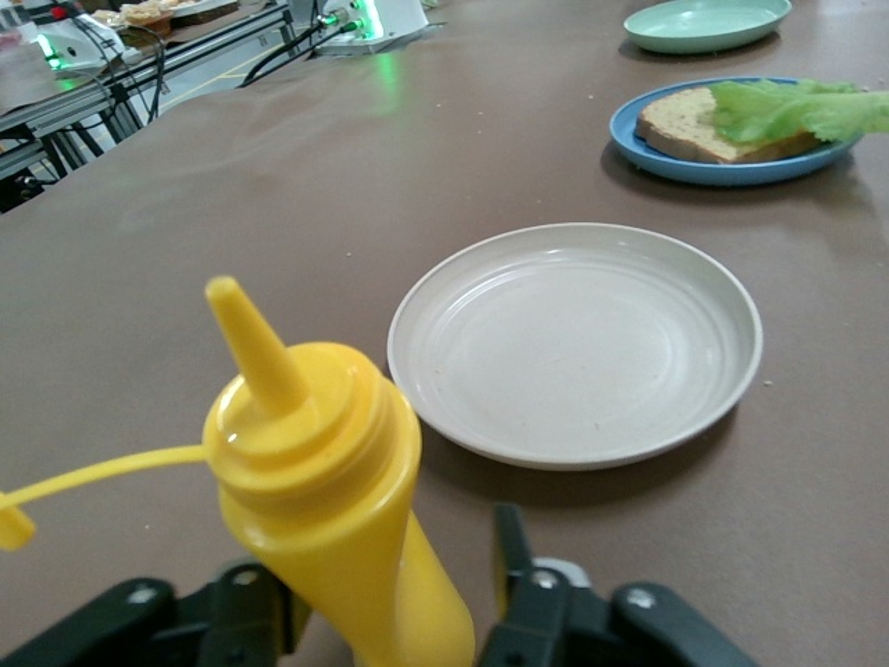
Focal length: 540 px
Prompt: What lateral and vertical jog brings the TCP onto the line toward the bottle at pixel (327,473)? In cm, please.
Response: 1.0 to the left, 4.5 up

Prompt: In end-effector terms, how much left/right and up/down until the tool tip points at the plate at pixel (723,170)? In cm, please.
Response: 21.6 to the right, 15.4 up

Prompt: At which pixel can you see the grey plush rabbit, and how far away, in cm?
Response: grey plush rabbit not found

